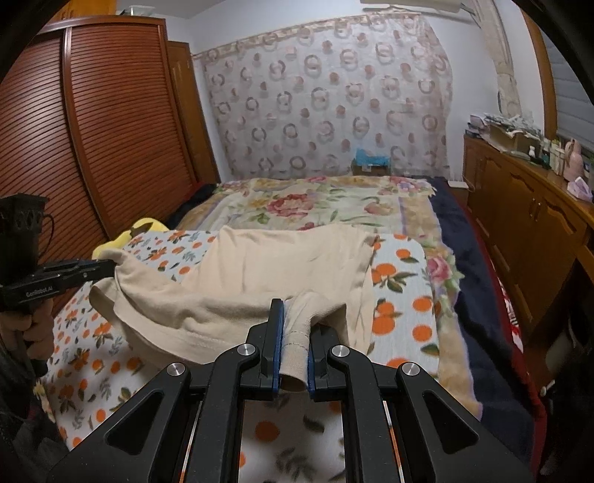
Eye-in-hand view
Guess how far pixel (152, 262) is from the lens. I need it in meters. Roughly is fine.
0.4

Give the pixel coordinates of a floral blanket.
(315, 204)

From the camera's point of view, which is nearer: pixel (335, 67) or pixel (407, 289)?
pixel (407, 289)

